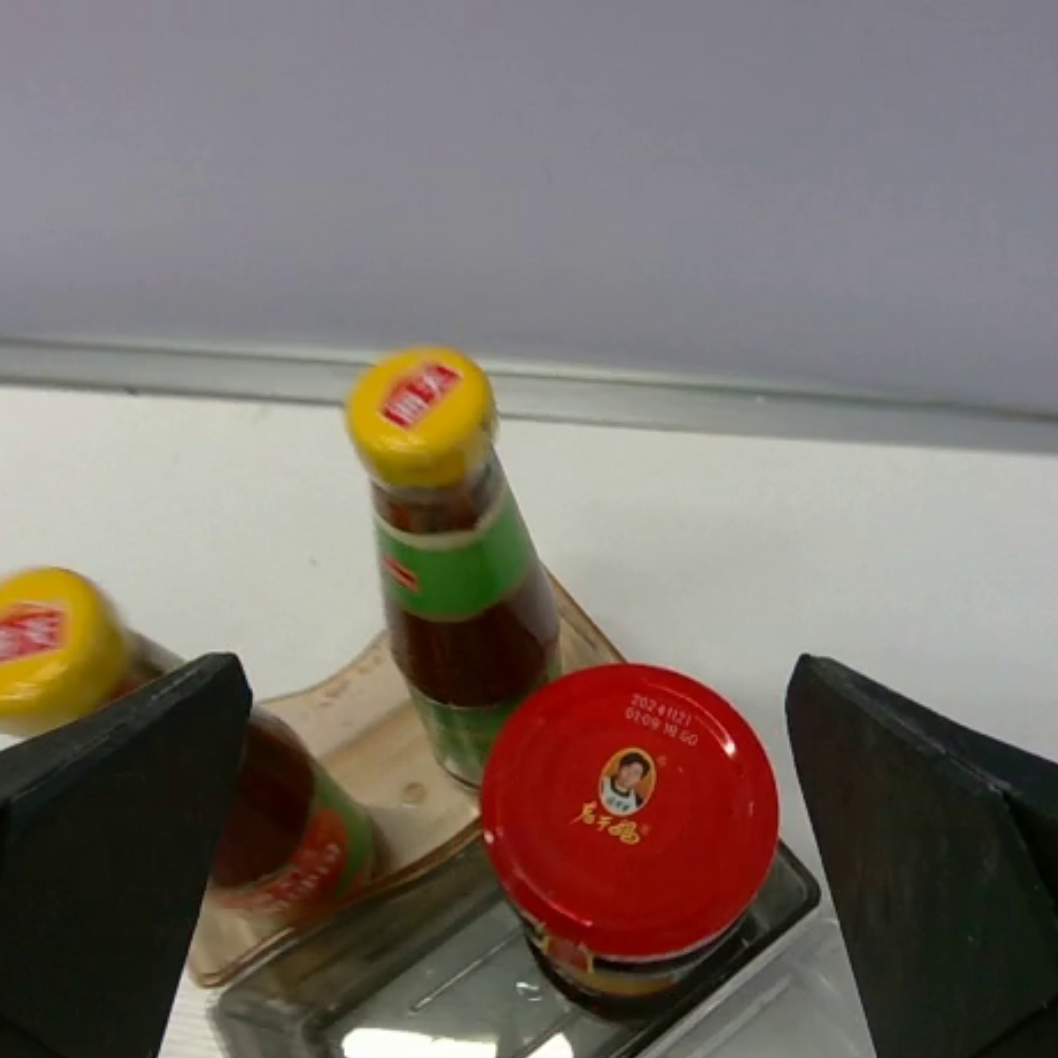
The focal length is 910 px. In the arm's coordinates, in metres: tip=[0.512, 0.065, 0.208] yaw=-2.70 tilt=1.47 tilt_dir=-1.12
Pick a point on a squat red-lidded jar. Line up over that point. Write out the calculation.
Squat red-lidded jar: pixel (627, 781)
Where the gripper would land: (540, 798)
Offset right in the picture ≈ 0.019 m
Offset up in the picture ≈ 0.003 m
Picture right, in the arm's axes = (cos(yaw), sin(yaw)) = (cos(-2.70), sin(-2.70)) = (-0.904, -0.427)
Picture up, in the arm's axes = (-sin(yaw), cos(yaw)) = (0.427, -0.904)
Move = offset right · picture right + offset up · picture up = 0.019 · (-0.904, -0.427) + 0.003 · (0.427, -0.904) = (-0.016, -0.011) m
Target = tip + move = (0.512, 0.065) + (-0.016, -0.011) = (0.496, 0.054) m
Length of the move = √((-0.016)² + (-0.011)²) = 0.019 m
Already lined up (within 0.02 m)? 0.019 < 0.02, so yes
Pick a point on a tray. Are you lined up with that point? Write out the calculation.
Tray: pixel (359, 721)
Where the gripper would land: (540, 798)
Offset right in the picture ≈ -0.078 m
Offset up in the picture ≈ 0.077 m
Picture right, in the arm's axes = (cos(yaw), sin(yaw)) = (cos(-2.70), sin(-2.70)) = (-0.904, -0.427)
Picture up, in the arm's axes = (-sin(yaw), cos(yaw)) = (0.427, -0.904)
Move = offset right · picture right + offset up · picture up = -0.078 · (-0.904, -0.427) + 0.077 · (0.427, -0.904) = (0.103, -0.036) m
Target = tip + move = (0.512, 0.065) + (0.103, -0.036) = (0.615, 0.029) m
Length of the move = √(0.103² + (-0.036)²) = 0.109 m
Lined up (within 0.02 m)? 0.109 ≥ 0.02, so no
